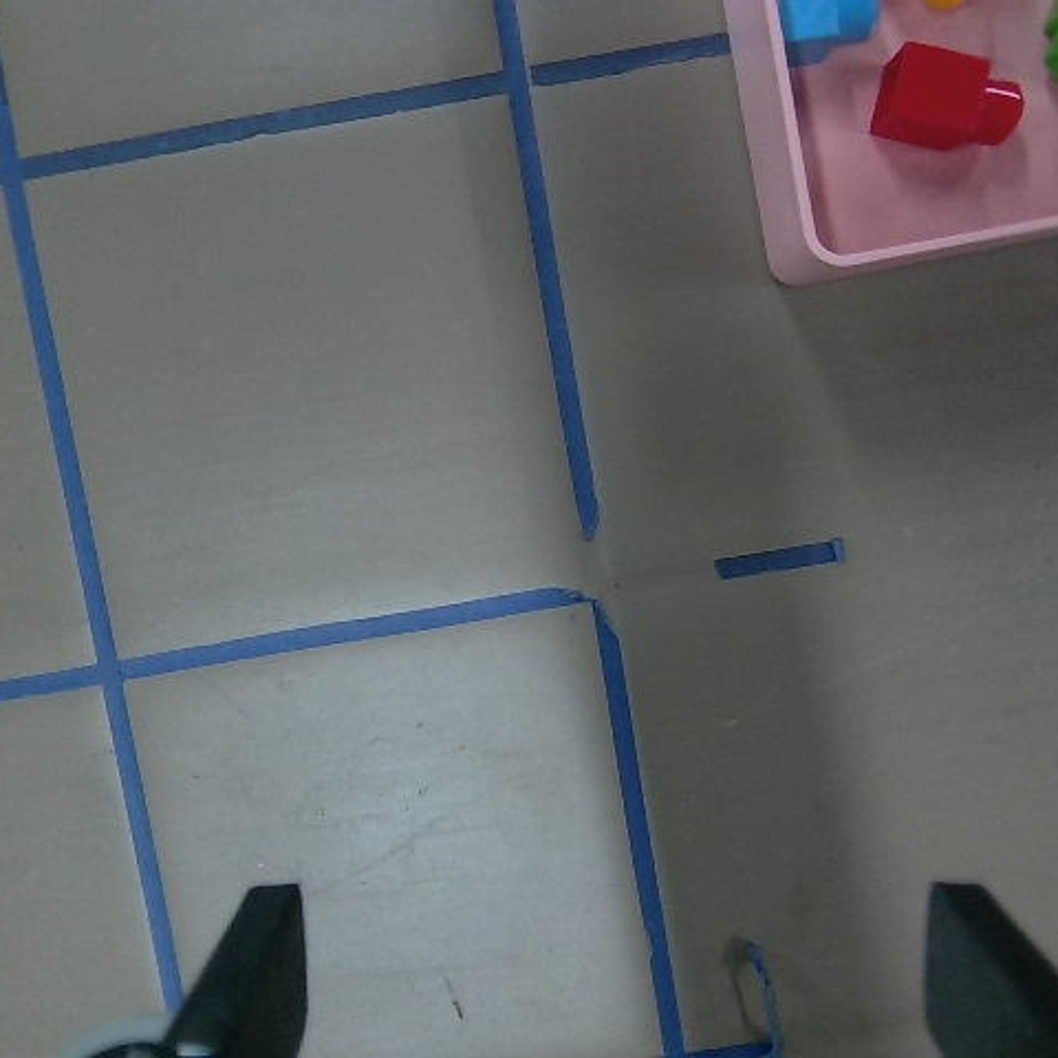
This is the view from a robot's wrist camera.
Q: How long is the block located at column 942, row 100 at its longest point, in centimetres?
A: 6.0
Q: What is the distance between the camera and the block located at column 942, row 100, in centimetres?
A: 43.2
